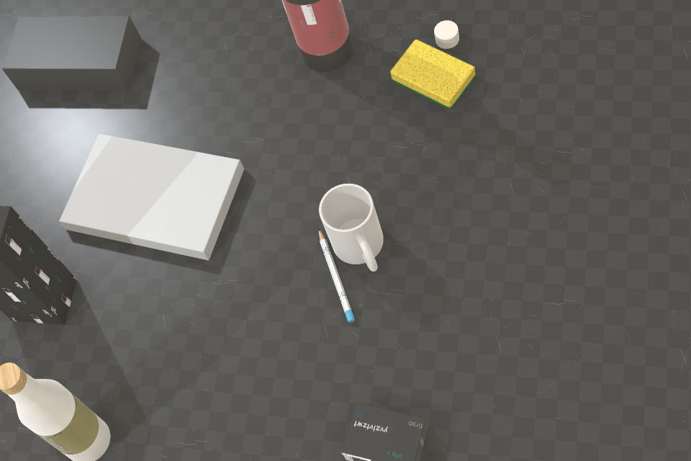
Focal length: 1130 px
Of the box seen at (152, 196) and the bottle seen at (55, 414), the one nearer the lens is the bottle.
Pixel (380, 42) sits 160 cm from the camera.
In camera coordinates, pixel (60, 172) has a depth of 159 cm.
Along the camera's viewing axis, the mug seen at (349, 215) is 146 cm out.
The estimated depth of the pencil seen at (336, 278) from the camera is 143 cm.
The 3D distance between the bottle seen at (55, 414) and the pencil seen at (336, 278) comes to 38 cm.
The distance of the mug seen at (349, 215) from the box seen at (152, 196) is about 27 cm.
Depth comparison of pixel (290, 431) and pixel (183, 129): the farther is pixel (183, 129).
